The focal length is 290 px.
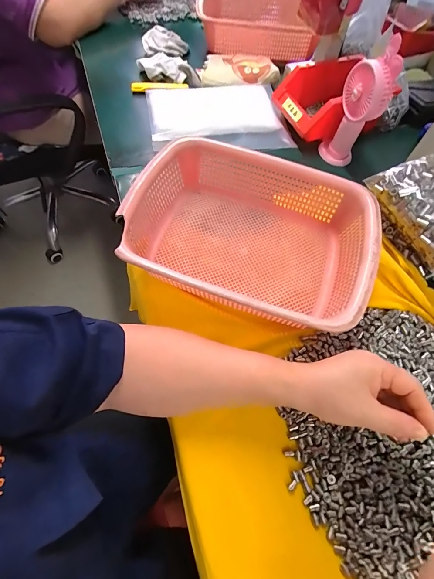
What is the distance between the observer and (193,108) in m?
0.63

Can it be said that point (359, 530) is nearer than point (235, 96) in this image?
Yes

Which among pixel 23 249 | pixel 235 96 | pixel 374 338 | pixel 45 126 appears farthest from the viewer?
pixel 23 249

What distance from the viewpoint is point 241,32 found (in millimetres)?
626

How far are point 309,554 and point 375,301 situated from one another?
28.7 centimetres

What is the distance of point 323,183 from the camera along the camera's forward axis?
39.1 cm

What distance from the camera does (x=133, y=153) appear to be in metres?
0.51

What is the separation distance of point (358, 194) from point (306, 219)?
82 millimetres

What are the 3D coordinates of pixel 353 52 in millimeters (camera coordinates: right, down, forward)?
(276, -479, 588)

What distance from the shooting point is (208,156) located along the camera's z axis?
1.358 ft

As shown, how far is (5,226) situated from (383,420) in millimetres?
1580

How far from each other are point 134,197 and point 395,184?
33.5 centimetres

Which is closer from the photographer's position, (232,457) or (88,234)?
(232,457)

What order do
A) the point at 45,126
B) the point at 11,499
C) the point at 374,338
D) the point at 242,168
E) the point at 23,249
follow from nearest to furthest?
the point at 11,499 → the point at 374,338 → the point at 242,168 → the point at 45,126 → the point at 23,249

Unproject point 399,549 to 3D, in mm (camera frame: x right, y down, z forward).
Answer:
(171, 244, 273)

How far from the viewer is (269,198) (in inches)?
17.31

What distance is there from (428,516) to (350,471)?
7.8 centimetres

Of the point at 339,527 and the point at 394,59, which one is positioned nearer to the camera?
the point at 339,527

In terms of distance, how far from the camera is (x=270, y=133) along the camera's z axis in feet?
1.81

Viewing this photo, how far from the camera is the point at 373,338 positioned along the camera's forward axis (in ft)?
1.19

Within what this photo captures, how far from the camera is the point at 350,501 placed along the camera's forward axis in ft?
0.95

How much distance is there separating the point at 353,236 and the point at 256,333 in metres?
0.18

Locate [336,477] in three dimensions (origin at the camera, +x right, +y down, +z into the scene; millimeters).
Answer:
(122, 192, 297)
